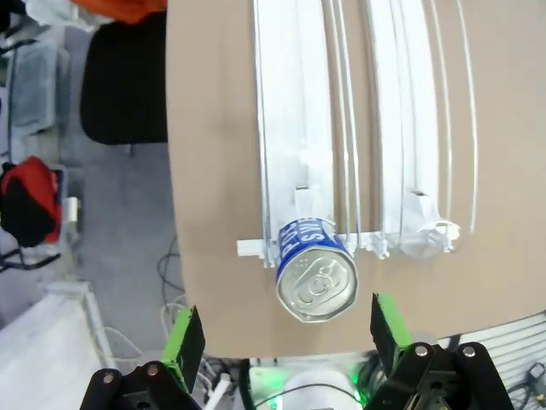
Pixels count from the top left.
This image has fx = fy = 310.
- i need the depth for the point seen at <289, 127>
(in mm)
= 301
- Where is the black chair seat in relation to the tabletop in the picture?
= To the left of it
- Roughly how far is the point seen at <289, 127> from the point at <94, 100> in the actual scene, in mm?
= 748
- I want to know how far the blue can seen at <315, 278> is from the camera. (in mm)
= 185
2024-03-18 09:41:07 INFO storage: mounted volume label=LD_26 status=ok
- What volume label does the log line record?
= LD_26
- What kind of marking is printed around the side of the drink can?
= White lettering
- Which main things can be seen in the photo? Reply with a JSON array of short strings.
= ["drink can", "table", "white rails", "gripper fingers", "chair", "cables", "floor"]
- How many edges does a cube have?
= 12
